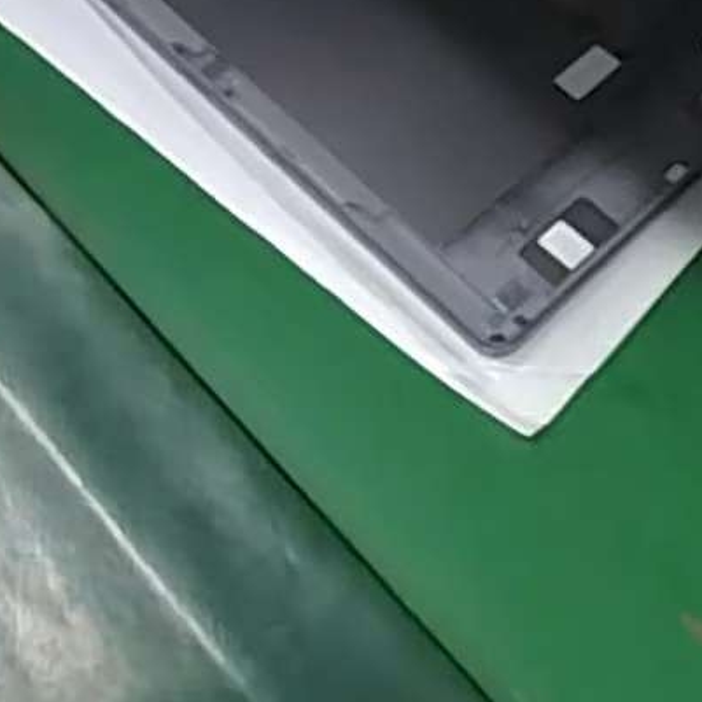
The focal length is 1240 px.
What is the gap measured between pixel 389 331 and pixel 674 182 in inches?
3.80

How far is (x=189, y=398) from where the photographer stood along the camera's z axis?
0.339 metres

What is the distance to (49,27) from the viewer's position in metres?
0.411

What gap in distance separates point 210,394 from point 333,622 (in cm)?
7.1

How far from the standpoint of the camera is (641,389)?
1.097 feet

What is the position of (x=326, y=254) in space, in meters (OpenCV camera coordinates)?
(-0.007, -0.028, 0.364)

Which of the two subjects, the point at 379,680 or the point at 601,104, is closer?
the point at 379,680

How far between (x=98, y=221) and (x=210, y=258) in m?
0.037

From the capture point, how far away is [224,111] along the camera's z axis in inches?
15.17

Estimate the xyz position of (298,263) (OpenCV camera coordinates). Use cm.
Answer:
(-1.5, -2.6, 36.5)

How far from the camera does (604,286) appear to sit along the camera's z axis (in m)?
0.346

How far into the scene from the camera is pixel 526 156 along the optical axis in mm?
370

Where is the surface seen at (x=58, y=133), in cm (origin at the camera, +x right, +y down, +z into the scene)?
(-9.3, -6.9, 39.3)

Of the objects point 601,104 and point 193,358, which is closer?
point 193,358

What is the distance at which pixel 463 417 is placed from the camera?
0.336 meters

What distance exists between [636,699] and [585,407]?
7.3cm

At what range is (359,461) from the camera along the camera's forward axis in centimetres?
33.2

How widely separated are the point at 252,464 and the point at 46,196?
111mm

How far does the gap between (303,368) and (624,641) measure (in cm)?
10.9

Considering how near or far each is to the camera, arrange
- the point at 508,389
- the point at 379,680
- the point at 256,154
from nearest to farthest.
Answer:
the point at 379,680
the point at 508,389
the point at 256,154

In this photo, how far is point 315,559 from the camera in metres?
0.319

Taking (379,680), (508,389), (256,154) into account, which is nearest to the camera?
(379,680)

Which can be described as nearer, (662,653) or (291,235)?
(662,653)
